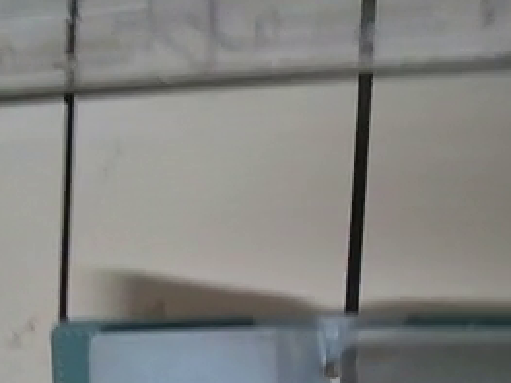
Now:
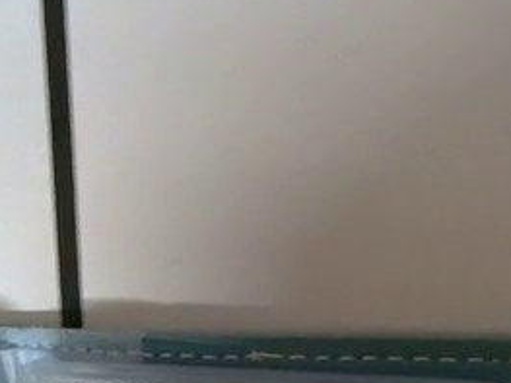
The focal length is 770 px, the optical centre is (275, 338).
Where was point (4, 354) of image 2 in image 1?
[317, 329]
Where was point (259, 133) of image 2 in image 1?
[474, 212]
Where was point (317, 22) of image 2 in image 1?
[508, 159]
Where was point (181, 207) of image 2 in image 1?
[427, 250]
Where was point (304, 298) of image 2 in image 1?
[494, 297]
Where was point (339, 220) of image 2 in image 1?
out of view
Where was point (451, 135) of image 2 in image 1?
out of view
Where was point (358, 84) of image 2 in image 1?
out of view
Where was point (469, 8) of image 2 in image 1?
out of view
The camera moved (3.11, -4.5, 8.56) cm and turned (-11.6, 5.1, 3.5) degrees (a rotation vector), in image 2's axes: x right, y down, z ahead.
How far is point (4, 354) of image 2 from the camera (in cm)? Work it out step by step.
Match in image 1: (317, 329)
Lens distortion: small
Without the rotation = (317, 329) rotated by (11.6, -5.1, -3.5) degrees = (243, 170)
Parallax in x = 243 - 4 = 239 px
Pixels from centre = 243 - 275 = -32 px
Depth = (focal length * move right - pixels from centre * move ahead) / parallax = (770 * 3.11 - (-32) * 8.56) / 239 = (2394.7 - (-273.92)) / 239 = 2668.62 / 239 = 11.2 cm
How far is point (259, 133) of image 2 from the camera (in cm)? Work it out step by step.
Match in image 1: (474, 212)
Lens distortion: small
Without the rotation = (474, 212) rotated by (11.6, -5.1, -3.5) degrees = (398, 38)
Parallax in x = 398 - 259 = 139 px
Pixels from centre = 398 - 275 = 123 px
Depth = (focal length * move right - pixels from centre * move ahead) / parallax = (770 * 3.11 - 123 * 8.56) / 139 = (2394.7 - 1052.88) / 139 = 1341.82 / 139 = 9.7 cm
